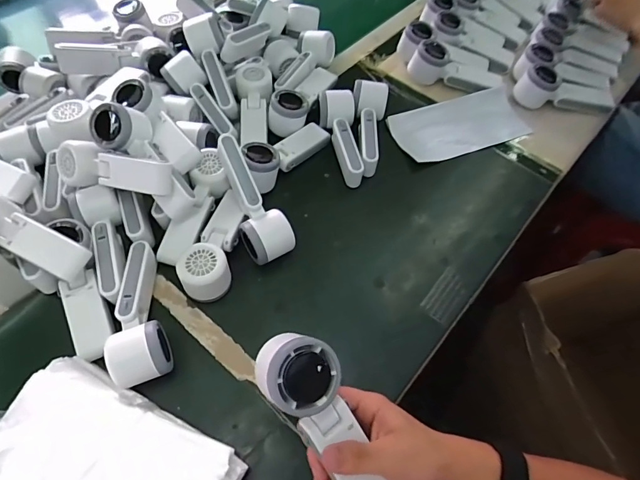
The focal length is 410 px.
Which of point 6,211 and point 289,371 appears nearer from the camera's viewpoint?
point 289,371

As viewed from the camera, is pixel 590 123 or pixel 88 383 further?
pixel 590 123

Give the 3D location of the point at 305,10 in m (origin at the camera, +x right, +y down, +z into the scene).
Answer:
(-0.027, -0.422, 0.748)

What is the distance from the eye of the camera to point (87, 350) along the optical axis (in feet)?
1.454

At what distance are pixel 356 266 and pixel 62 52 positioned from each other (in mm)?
542

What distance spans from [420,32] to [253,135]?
1.163ft

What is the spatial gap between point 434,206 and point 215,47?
0.416 meters

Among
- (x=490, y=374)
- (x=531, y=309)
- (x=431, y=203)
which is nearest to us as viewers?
(x=431, y=203)

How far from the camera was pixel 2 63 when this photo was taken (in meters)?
0.650

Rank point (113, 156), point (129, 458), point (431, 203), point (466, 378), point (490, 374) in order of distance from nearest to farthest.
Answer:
point (129, 458), point (113, 156), point (431, 203), point (490, 374), point (466, 378)

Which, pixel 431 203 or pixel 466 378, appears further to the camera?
pixel 466 378

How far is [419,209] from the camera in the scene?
606mm

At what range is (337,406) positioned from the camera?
0.336m

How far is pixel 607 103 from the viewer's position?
0.668 meters

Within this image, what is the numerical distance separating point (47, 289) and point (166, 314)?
139mm

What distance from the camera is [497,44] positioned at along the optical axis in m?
0.776

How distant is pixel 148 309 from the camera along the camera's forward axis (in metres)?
0.481

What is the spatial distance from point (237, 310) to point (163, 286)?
10.0cm

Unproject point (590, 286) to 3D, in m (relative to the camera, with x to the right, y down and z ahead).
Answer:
(0.635, 0.109, 0.954)

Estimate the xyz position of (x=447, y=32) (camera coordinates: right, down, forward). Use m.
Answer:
(0.229, -0.372, 0.730)

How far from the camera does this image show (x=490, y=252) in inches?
22.10

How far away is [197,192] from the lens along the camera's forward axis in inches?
21.48

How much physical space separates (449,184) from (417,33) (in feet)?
0.976
